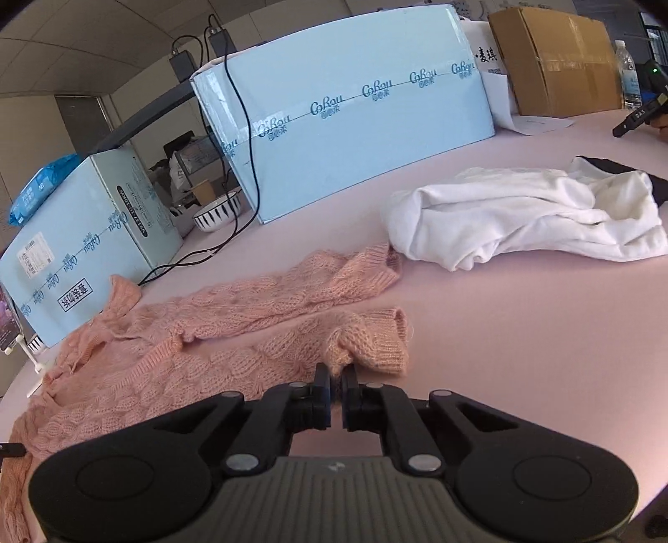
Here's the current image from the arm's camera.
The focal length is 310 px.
(1) For this image, determine the depth of the crumpled white garment at 522,217. Report lengths in m.
Solution: 0.162
(2) Is the surface at 128,105 less than 1.3 m away from where the picture was taken? True or false?
Solution: False
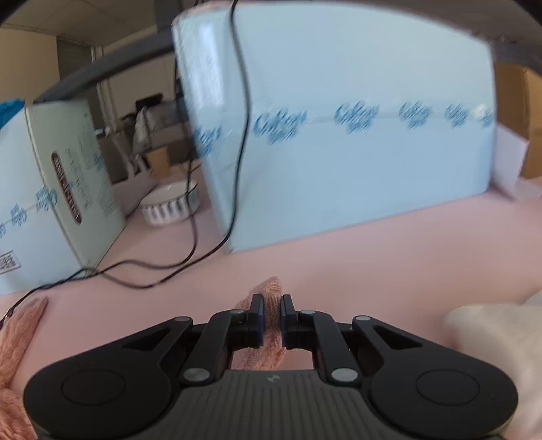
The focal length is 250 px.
(3) For this image, determine the depth of the pink knitted sweater at 269,294. Report lengths in m.
Solution: 0.128
(4) Is the big pale blue carton at 355,141 less than 0.3 m away from where the picture was taken? True or false?
Solution: True
